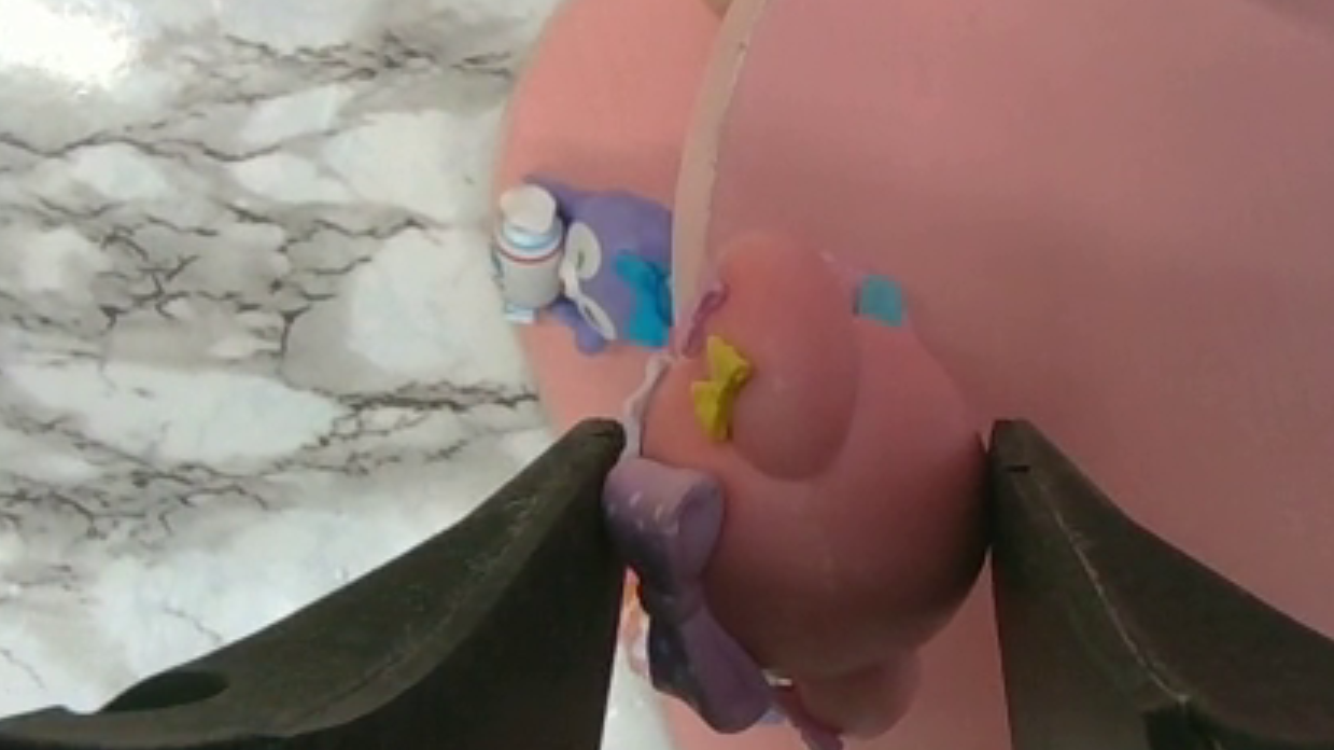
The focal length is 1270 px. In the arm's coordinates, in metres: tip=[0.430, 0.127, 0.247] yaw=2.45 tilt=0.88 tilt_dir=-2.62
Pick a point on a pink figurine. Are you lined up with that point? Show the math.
Pink figurine: at (796, 486)
Where the gripper would land, going straight down: (806, 449)
Gap right in the picture ≈ -0.005 m
Gap up in the picture ≈ -0.002 m
Picture right, in the arm's axes = (cos(yaw), sin(yaw)) = (cos(2.45), sin(2.45)) = (-0.770, 0.638)
Picture up, in the arm's axes = (-sin(yaw), cos(yaw)) = (-0.638, -0.770)
Move = gap right * picture right + gap up * picture up = -0.005 * (-0.770, 0.638) + (-0.002) * (-0.638, -0.770) = (0.005, -0.002) m
New position = tip + move = (0.430, 0.127) + (0.005, -0.002) = (0.435, 0.125) m
Distance to move = sqrt(0.005^2 + (-0.002)^2) = 0.005 m
Lined up (within 0.02 m)? 0.005 < 0.02, so yes
